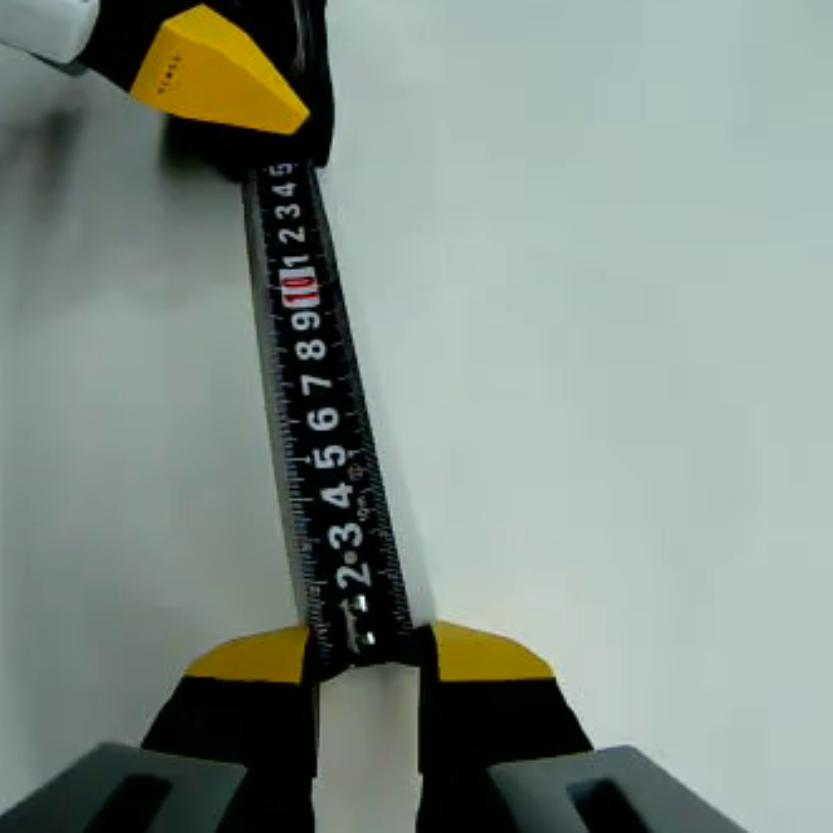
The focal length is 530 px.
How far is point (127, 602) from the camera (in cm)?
12.4
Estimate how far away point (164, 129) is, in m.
0.185
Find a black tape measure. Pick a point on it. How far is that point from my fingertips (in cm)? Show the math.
Where the fingertips would meet: at (386, 605), depth: about 12.5 cm
Black tape measure: at (328, 474), depth: about 11.7 cm
Ahead = object depth - fingertip depth = 11.7 - 12.5 = -0.8 cm
Right of the fingertips: about -1.3 cm
Down from the fingertips: about -3.7 cm
Total distance = sqrt(ahead^2 + right^2 + down^2) = sqrt((-0.8)^2 + (-1.3)^2 + (-3.7)^2) = 4.0 cm
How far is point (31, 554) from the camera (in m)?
0.128
